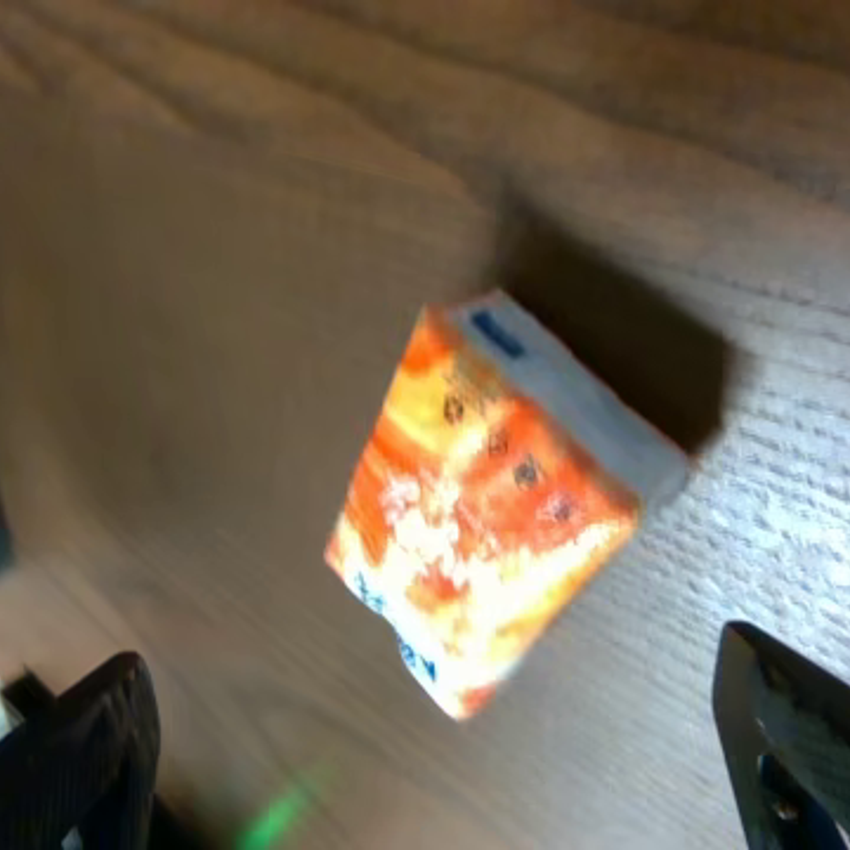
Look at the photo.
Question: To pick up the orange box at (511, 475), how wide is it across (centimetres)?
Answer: I'd say 4.5 centimetres.

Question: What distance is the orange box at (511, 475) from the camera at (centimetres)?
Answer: Looks like 12.3 centimetres.

